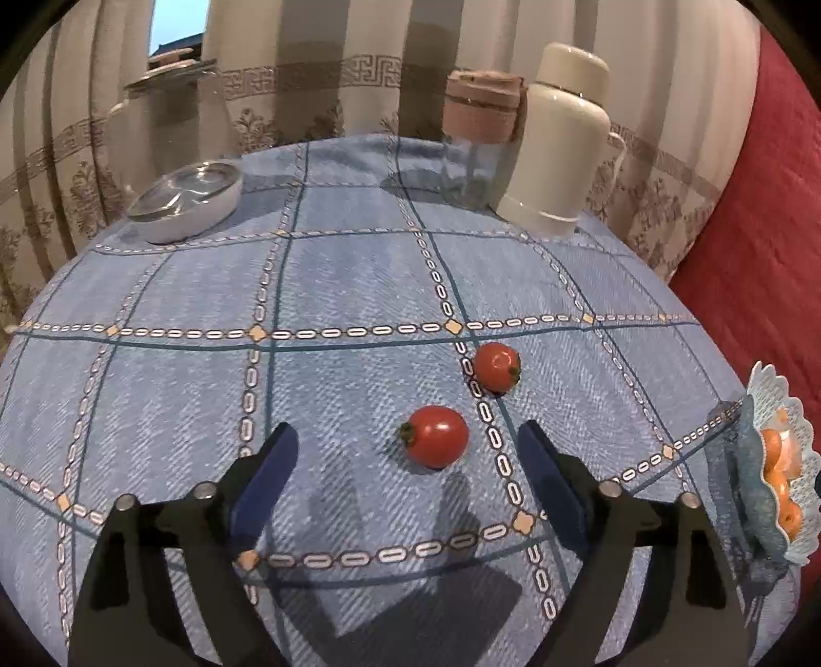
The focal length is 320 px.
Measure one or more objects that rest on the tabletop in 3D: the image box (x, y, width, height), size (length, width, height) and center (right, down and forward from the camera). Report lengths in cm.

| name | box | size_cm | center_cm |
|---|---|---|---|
| red cherry tomato | [398, 405, 71, 64] | [2.7, 2.5, 2.4] | [1.0, 5.0, 13.8] |
| red cherry tomato | [474, 342, 47, 52] | [2.5, 2.1, 2.0] | [4.8, 2.1, 17.4] |

